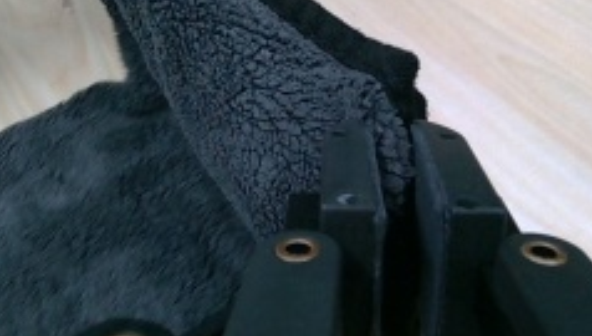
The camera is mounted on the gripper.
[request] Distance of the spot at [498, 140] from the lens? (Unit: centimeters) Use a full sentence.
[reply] The spot at [498, 140] is at a depth of 21.9 cm.
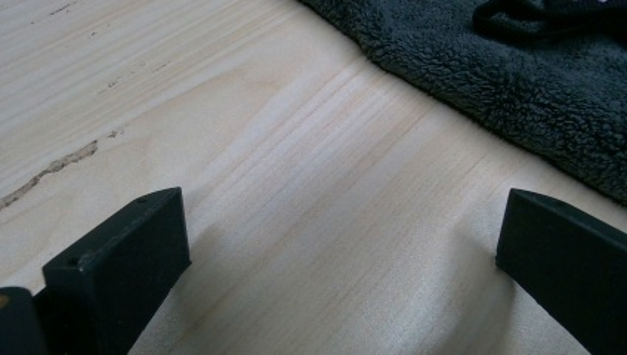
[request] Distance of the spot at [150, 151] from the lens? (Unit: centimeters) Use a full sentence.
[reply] The spot at [150, 151] is at a depth of 11.5 cm.
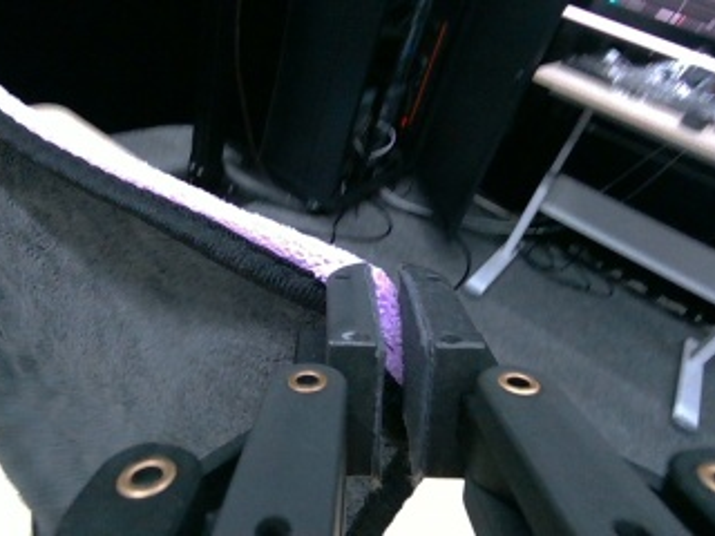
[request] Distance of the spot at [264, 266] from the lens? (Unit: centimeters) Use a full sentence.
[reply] The spot at [264, 266] is at a depth of 10.7 cm.
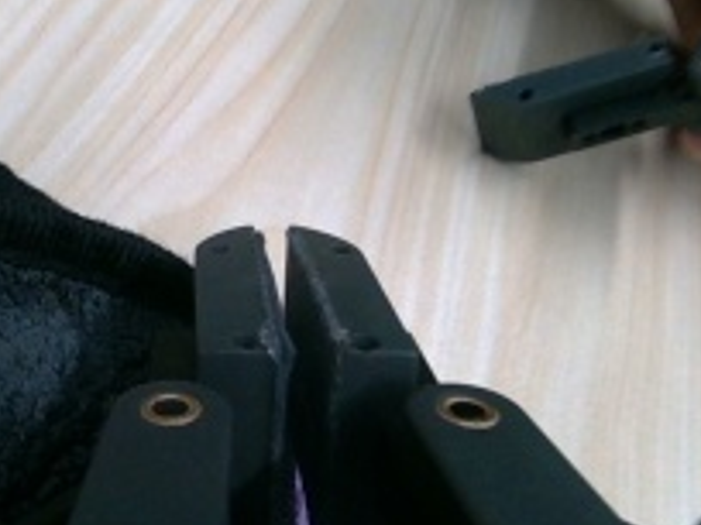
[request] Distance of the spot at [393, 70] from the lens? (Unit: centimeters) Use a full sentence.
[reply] The spot at [393, 70] is at a depth of 19.8 cm.
